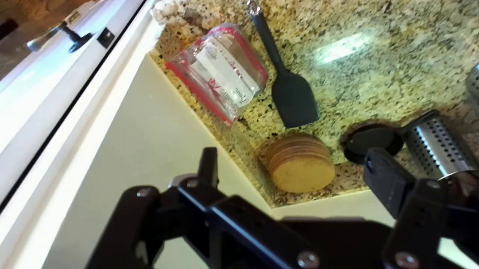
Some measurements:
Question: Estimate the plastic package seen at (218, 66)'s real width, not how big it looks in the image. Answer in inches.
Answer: I'd say 6.4 in.

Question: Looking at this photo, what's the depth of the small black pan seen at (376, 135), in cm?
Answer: 74.5 cm or so.

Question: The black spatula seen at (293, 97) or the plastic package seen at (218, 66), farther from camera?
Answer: Looks like the black spatula.

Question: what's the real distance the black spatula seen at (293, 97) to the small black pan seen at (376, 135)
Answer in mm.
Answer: Roughly 273 mm in a straight line.

